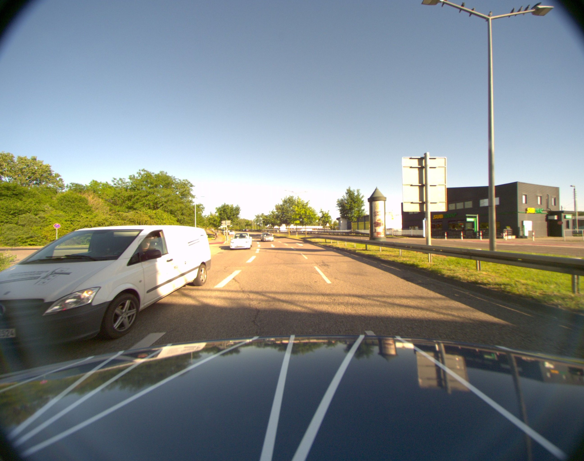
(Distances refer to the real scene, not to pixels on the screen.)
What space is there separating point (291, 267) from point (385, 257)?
4.98 meters

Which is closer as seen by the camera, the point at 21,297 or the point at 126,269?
the point at 21,297

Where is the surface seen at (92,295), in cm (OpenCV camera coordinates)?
(-287, 89, 292)

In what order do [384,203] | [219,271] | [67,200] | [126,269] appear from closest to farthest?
[126,269], [219,271], [384,203], [67,200]

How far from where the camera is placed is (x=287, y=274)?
824 cm

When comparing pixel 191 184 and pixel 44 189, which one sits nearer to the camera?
pixel 191 184

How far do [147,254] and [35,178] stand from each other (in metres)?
84.7

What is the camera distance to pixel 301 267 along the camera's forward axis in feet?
31.4

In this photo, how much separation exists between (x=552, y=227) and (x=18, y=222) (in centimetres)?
7514

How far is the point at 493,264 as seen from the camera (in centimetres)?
514

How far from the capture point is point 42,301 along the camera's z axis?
2.65m

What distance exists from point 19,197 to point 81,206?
9385 millimetres

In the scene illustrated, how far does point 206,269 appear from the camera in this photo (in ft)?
22.5

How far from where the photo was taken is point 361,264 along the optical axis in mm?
10094

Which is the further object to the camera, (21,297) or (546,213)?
(546,213)

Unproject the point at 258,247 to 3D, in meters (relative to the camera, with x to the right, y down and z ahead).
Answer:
(-3.91, 1.63, 23.10)

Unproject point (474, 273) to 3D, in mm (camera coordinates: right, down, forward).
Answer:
(5795, 1307, 6538)

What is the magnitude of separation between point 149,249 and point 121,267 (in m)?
1.15

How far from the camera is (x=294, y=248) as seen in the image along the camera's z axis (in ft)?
65.4

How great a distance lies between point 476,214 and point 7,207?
6743 centimetres

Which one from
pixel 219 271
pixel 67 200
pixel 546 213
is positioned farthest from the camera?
pixel 67 200

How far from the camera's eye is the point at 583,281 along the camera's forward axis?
3.50 metres

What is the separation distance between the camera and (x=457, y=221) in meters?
33.5
